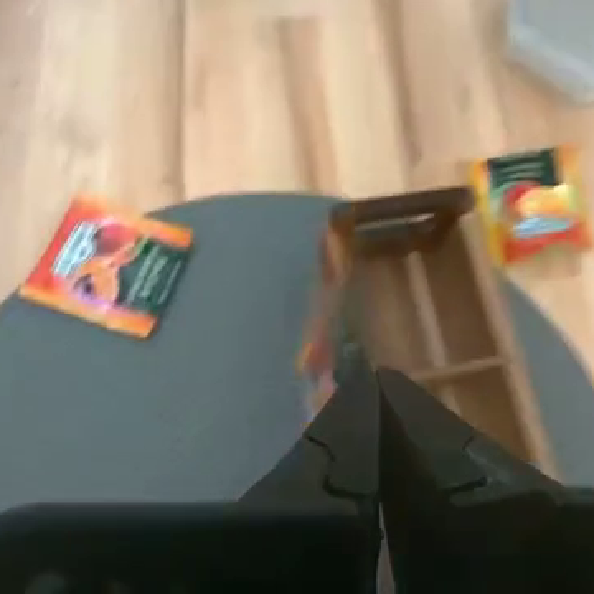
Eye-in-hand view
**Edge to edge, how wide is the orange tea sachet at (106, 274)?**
7.6 centimetres

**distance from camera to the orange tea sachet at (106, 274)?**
29.4 centimetres

